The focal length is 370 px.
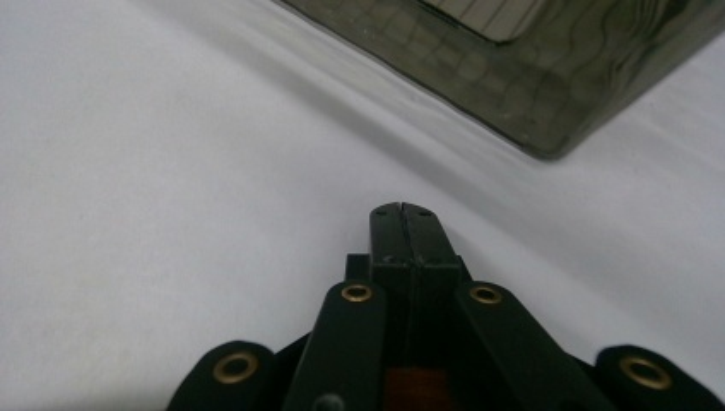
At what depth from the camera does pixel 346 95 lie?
12.8cm

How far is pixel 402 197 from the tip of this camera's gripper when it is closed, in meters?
0.011

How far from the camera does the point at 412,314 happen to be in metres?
0.075

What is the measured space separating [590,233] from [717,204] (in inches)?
2.00

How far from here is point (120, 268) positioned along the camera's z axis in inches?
4.00

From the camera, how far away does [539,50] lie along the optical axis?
9.7cm

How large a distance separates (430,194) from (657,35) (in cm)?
6.6

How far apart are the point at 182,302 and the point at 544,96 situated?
116 mm

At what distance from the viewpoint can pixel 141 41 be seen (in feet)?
0.430

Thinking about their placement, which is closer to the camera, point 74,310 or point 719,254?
point 74,310

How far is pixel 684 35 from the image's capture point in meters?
0.078

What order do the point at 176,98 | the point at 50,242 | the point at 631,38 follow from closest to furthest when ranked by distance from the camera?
1. the point at 631,38
2. the point at 50,242
3. the point at 176,98

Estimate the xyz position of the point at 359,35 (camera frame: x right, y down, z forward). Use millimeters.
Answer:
(-1, -59, 129)

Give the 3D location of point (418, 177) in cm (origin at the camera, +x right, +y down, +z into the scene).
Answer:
(1.8, -0.9, 11.9)

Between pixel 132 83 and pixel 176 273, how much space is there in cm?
6.9

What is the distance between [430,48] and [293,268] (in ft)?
0.258

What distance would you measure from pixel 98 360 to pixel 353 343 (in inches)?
3.01

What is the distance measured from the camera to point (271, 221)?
0.361ft

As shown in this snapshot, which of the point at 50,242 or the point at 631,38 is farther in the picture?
the point at 50,242

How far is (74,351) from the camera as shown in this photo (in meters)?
0.093

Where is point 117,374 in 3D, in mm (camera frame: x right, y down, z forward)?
(-61, 42, 92)

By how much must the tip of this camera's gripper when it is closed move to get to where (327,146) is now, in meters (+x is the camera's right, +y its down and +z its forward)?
(-0.020, -0.026, 0.008)

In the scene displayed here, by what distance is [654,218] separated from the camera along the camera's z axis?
0.121 metres

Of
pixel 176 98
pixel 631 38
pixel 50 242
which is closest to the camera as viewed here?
pixel 631 38

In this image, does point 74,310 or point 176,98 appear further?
point 176,98

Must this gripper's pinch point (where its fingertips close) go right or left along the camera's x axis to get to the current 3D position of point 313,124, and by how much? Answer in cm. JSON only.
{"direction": "left", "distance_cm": 2.5}

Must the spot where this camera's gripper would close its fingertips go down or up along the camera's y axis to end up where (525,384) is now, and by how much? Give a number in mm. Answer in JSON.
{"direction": "down", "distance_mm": 17}
